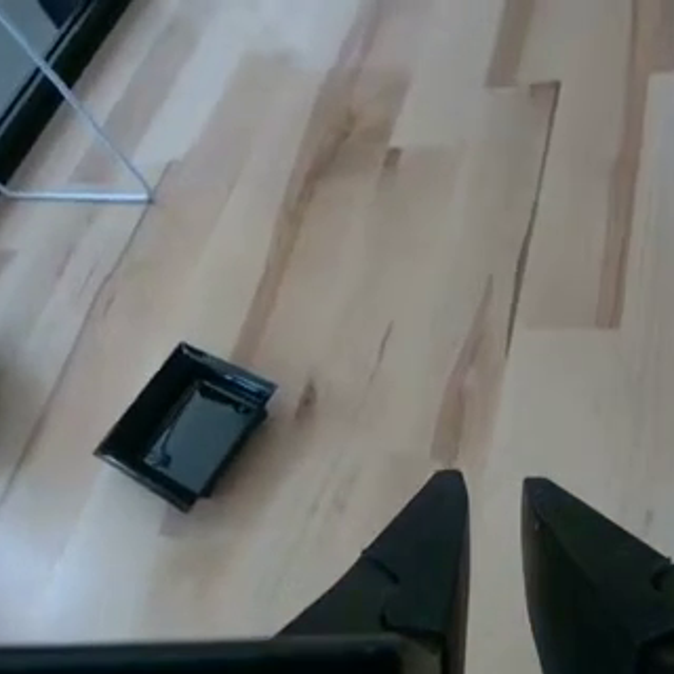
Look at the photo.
The lateral shift required before the jaws line up with the angular black plate at (173, 441) is 12.4 cm to the left.
For the fingertips to be even with the angular black plate at (173, 441), the arm must advance 17.2 cm.
